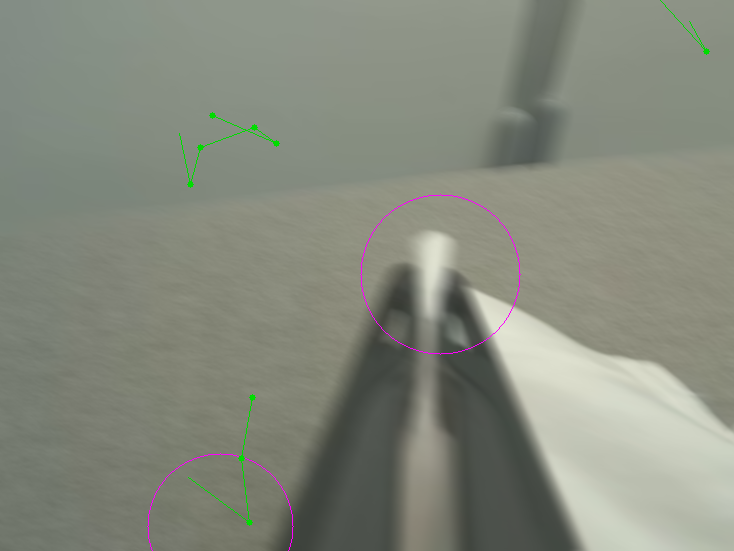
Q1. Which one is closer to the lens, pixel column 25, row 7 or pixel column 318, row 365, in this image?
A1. pixel column 318, row 365

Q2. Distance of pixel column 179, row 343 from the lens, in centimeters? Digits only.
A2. 19.8

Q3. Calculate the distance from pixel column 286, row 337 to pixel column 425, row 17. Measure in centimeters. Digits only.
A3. 39.2

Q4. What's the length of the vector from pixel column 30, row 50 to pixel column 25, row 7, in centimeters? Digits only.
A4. 3.6

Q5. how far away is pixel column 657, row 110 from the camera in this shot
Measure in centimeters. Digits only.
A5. 60.6

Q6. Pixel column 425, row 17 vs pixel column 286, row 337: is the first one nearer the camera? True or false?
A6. False.

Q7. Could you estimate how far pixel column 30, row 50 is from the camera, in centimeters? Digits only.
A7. 42.7

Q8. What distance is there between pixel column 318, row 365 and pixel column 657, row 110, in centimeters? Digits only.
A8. 63.0

